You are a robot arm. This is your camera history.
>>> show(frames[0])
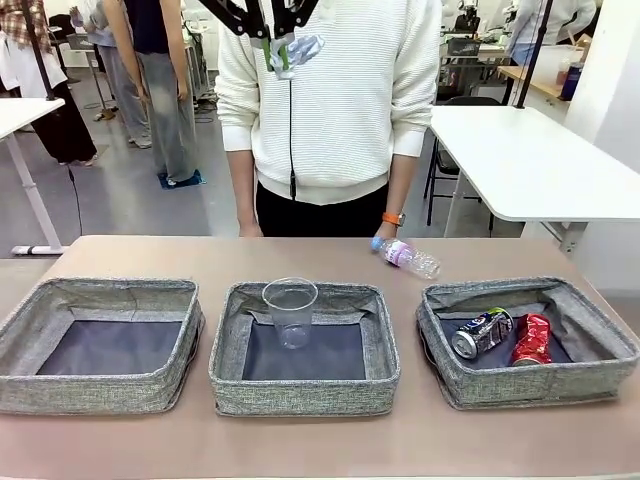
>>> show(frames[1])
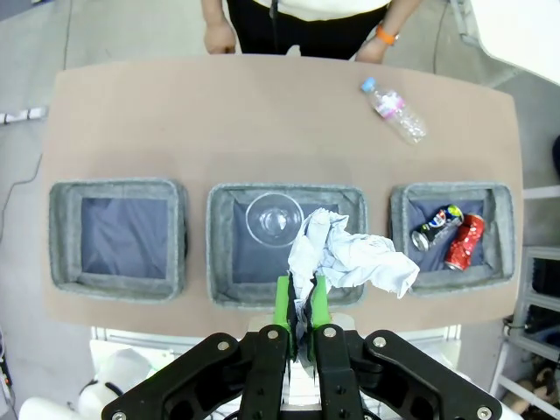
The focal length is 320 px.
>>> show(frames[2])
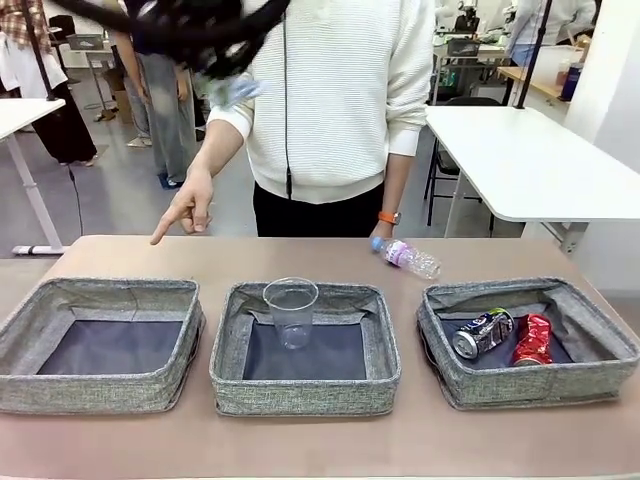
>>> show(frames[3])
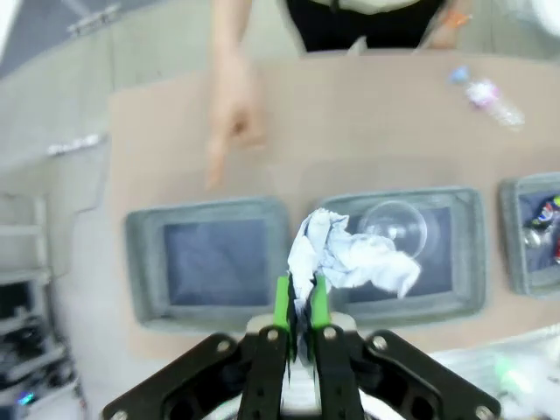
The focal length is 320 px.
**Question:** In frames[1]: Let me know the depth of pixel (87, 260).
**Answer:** Close to 58.9 cm.

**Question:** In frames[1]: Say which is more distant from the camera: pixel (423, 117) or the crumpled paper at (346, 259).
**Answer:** Probably pixel (423, 117).

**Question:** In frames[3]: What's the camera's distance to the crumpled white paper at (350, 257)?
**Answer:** The depth is 14.9 cm.

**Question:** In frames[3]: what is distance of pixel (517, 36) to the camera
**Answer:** Its depth is about 129.1 cm.

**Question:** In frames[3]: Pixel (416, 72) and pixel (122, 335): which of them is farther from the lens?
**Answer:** Pixel (122, 335) is further away.

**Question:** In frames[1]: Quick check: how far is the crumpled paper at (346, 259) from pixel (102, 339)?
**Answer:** Looks like 85.2 cm.

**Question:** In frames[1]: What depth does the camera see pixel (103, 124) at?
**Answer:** Roughly 60.0 cm.

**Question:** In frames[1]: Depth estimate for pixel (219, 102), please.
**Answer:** About 61.9 cm.

